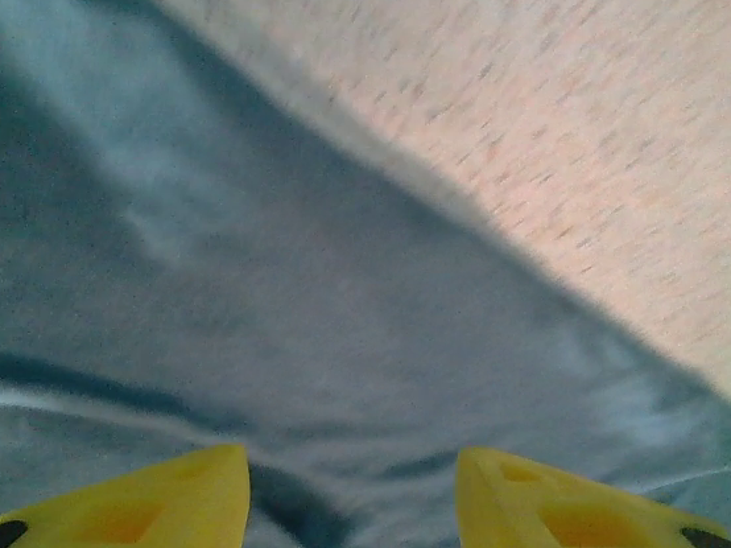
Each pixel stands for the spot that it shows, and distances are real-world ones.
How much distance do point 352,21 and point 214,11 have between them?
1.59 inches

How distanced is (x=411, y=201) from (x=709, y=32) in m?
0.16

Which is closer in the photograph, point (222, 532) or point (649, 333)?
point (222, 532)

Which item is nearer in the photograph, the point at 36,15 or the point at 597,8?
the point at 36,15

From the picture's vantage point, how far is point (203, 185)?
0.472 ft

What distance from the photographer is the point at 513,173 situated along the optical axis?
0.652ft

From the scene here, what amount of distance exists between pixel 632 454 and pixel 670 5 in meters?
0.24

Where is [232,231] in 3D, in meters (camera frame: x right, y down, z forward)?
(-0.040, -0.013, 0.152)

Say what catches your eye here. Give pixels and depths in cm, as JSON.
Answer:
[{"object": "wrinkled grey t-shirt", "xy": [252, 297], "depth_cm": 16.1}]

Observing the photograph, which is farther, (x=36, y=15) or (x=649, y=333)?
(x=649, y=333)

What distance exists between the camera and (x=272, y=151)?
5.93 inches

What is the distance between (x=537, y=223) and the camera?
0.21m

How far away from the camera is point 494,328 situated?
21.9 cm

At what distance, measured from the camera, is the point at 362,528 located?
218 millimetres

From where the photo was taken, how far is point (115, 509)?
69mm

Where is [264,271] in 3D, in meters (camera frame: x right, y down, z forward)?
(-0.032, -0.001, 0.161)

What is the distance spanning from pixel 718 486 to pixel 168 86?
0.46 m

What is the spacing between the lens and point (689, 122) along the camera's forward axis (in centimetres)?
24.2
